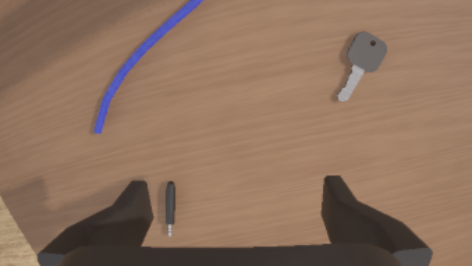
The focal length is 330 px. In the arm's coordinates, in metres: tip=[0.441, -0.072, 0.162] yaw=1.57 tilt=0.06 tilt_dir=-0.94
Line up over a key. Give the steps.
Key: pixel (362, 60)
Going straight down, the gripper lands at: (246, 131)
Error right in the picture ~ 0.078 m
Error up in the picture ~ 0.052 m
Picture right, in the arm's axes = (cos(yaw), sin(yaw)) = (cos(1.57), sin(1.57)) = (0.001, 1.000)
Picture up, in the arm's axes = (-sin(yaw), cos(yaw)) = (-1.000, 0.001)
Move = error right * picture right + error up * picture up = 0.078 * (0.001, 1.000) + 0.052 * (-1.000, 0.001) = (-0.052, 0.078) m
Target = tip + move = (0.441, -0.072) + (-0.052, 0.078) = (0.389, 0.006) m
Length of the move = sqrt((-0.052)**2 + 0.078**2) = 0.094 m
Lined up to begin with (within 0.02 m)? 0.094 >= 0.02, so no
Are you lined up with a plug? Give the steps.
Plug: pixel (170, 205)
Going straight down, the gripper lands at: (246, 131)
Error right in the picture ~ -0.062 m
Error up in the picture ~ -0.058 m
Picture right, in the arm's axes = (cos(yaw), sin(yaw)) = (cos(1.57), sin(1.57)) = (0.001, 1.000)
Picture up, in the arm's axes = (-sin(yaw), cos(yaw)) = (-1.000, 0.001)
Move = error right * picture right + error up * picture up = -0.062 * (0.001, 1.000) + (-0.058) * (-1.000, 0.001) = (0.058, -0.062) m
Target = tip + move = (0.441, -0.072) + (0.058, -0.062) = (0.499, -0.134) m
Length of the move = sqrt(0.058**2 + (-0.062)**2) = 0.085 m
Lined up (within 0.02 m)? 0.085 >= 0.02, so no
